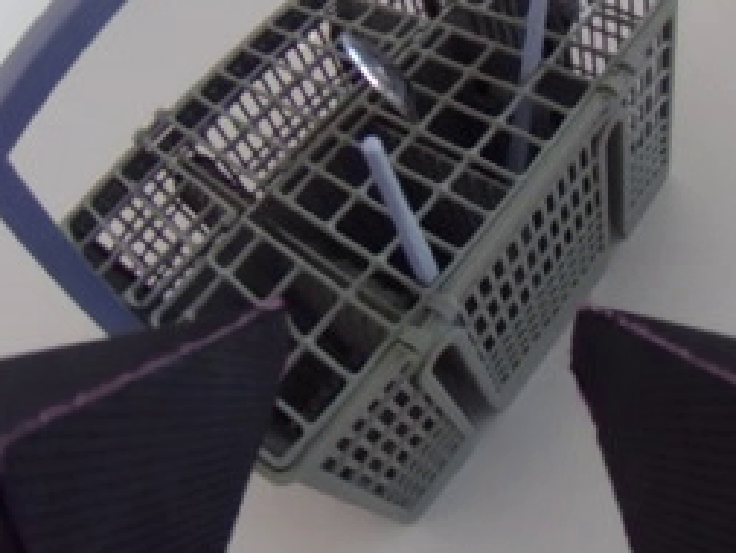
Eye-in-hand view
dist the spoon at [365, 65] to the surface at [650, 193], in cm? The distance is about 16.4cm.
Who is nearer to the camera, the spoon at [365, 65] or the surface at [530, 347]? The spoon at [365, 65], by the look of it.
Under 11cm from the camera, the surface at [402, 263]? No.
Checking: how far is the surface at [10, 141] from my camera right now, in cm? The surface at [10, 141] sits about 13.5cm away.
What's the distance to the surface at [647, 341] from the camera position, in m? Depth: 0.080m.
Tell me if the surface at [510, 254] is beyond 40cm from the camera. No.
